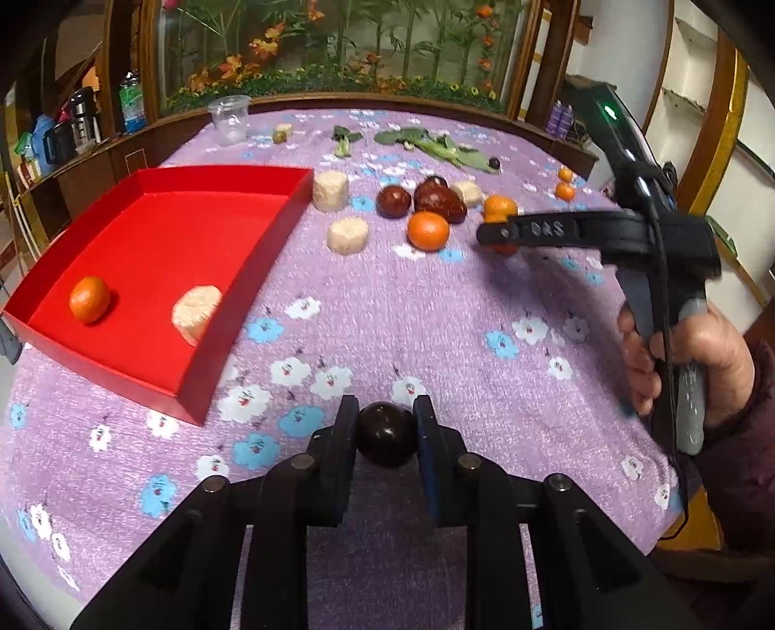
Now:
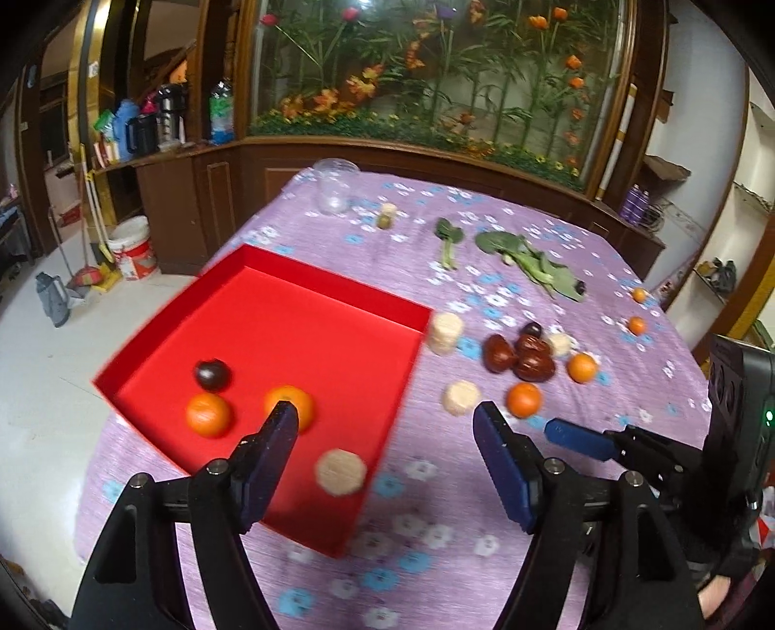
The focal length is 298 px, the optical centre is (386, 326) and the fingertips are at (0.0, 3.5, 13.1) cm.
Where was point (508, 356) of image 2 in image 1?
[402, 196]
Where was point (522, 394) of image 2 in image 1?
[422, 220]
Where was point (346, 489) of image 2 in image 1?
[196, 318]
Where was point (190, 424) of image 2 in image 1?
[73, 310]
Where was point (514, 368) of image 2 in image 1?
[413, 209]
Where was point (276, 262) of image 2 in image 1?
[165, 175]
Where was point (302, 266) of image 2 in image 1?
[187, 169]
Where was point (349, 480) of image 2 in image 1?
[200, 309]
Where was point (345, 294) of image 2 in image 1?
[228, 183]
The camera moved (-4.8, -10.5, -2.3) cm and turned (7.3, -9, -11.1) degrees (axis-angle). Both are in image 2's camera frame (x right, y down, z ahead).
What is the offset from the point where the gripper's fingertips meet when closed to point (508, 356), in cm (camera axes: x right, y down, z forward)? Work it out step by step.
Match in image 1: (402, 196)
Lens distortion: too large to triangulate
Depth by eye ~ 27.5 cm
Right of the camera ~ 12.0 cm
Down from the camera ~ 3.0 cm
From the fingertips = (right, down, depth) - fingertips = (12.0, 3.0, 27.5) - (0.0, 3.5, 13.1) = (12.0, -0.5, 14.4) cm
Between the fingers? no
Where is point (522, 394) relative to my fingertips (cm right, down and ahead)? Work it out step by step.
Match in image 1: (422, 220)
Lens distortion: too large to triangulate
Depth by eye ~ 24.3 cm
Right of the camera ~ 12.2 cm
Down from the camera ~ 6.1 cm
From the fingertips = (right, down, depth) - fingertips = (12.2, 6.1, 24.3) - (0.0, 3.5, 13.1) = (12.2, 2.6, 11.2) cm
Between the fingers? no
